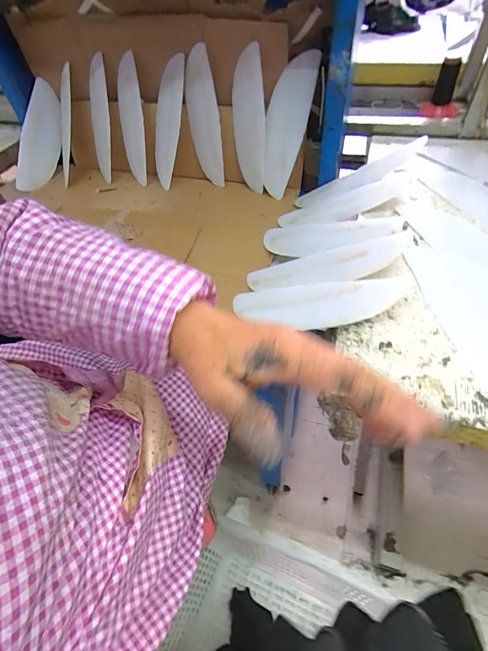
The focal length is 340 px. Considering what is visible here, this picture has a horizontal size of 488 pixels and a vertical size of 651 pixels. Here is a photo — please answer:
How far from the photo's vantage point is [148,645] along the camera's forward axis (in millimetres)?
304

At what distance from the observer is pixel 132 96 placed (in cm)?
67.4

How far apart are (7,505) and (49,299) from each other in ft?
0.436

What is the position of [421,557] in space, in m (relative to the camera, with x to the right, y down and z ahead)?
(0.429, 0.559, 0.822)

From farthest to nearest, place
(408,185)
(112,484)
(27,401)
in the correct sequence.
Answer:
(408,185) → (112,484) → (27,401)

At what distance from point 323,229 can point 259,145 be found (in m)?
0.310

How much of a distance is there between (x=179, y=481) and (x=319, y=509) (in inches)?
26.29

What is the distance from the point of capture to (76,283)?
23.8cm

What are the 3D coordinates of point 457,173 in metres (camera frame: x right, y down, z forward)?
(0.319, -0.226, 0.508)

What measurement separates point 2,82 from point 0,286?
2.279 ft

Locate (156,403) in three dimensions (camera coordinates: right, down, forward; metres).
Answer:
(-0.105, 0.094, 0.408)

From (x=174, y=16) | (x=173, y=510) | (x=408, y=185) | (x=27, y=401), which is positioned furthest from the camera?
(x=174, y=16)

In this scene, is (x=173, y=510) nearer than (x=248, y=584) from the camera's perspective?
Yes

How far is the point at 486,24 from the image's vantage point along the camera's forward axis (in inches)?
26.08

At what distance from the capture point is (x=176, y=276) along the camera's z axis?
0.789ft

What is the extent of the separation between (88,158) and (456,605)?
0.980 meters

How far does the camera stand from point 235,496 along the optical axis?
932mm

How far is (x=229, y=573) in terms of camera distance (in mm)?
826

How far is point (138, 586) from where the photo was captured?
321 millimetres

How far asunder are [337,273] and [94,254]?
28.1 centimetres

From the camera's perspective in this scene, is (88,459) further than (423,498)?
No

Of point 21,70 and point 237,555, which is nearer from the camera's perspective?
point 21,70

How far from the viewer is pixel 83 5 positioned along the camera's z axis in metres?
0.591
